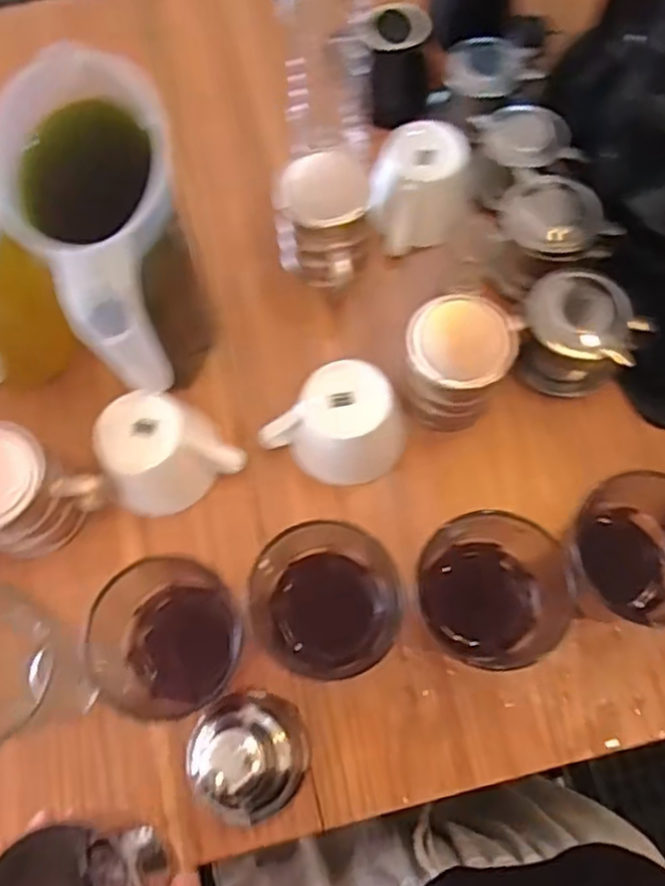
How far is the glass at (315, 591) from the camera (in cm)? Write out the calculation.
Opposite edges: (324, 520), (324, 681)
Real size ≈ 10.9 cm
Size in the image = 681 - 520 = 161 px
Focal length ≈ 700 px
Depth = focal length · real size / size in the image = 700 · 10.9 / 161 = 47.4 cm
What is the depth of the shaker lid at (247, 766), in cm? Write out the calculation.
Opposite edges: (247, 690), (247, 827)
Real size ≈ 8.9 cm
Size in the image = 827 - 690 = 137 px
Depth = focal length · real size / size in the image = 700 · 8.9 / 137 = 45.5 cm
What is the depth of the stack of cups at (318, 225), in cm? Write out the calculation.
Opposite edges: (333, 146), (333, 291)
Real size ≈ 11.4 cm
Size in the image = 291 - 146 = 145 px
Depth = focal length · real size / size in the image = 700 · 11.4 / 145 = 55.0 cm
